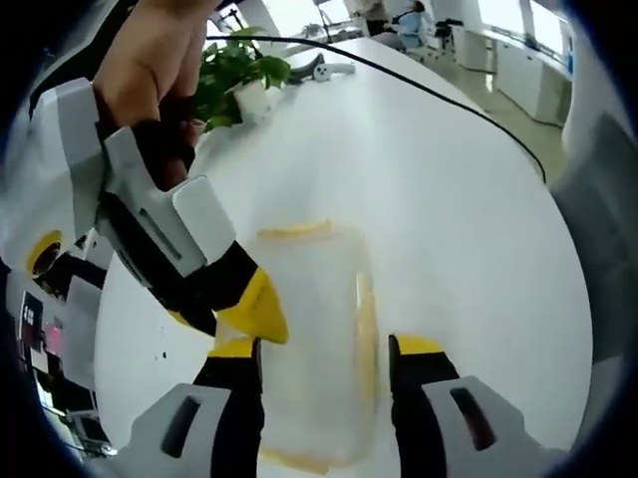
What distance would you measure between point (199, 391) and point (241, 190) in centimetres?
33.2

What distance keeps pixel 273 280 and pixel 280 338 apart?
13.6 centimetres

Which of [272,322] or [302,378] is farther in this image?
[302,378]

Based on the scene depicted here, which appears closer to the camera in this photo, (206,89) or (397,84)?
(206,89)

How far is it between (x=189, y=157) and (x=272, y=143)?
1.165 ft

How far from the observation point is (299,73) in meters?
0.545

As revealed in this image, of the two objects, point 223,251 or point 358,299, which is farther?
point 358,299

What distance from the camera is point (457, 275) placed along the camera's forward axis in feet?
0.559

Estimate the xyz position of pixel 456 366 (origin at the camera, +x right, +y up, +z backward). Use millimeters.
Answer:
(113, -110, -131)

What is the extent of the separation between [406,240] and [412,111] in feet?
0.902

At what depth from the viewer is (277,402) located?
15.9 cm

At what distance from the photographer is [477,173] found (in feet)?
0.698

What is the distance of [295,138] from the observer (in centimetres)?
36.6

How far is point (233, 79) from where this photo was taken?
0.348 meters

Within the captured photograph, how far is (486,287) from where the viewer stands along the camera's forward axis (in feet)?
0.504

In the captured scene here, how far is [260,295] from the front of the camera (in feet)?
0.281

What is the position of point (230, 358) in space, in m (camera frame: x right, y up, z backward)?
(-0.040, -0.052, -0.075)

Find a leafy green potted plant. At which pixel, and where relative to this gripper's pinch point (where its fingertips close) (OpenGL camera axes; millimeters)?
[236, 78], offset (-200, 425, -228)
